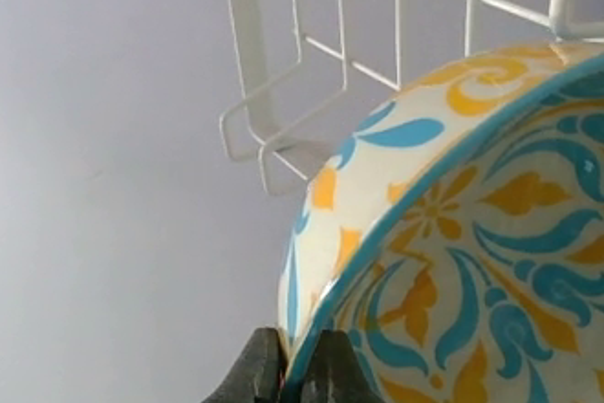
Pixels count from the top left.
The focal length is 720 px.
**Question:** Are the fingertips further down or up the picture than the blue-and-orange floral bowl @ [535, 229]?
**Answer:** Down.

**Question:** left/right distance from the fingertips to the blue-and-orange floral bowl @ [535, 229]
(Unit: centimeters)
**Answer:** Right: 5.9 centimeters.

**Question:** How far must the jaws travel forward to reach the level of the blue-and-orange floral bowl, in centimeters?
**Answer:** 4.0 centimeters.

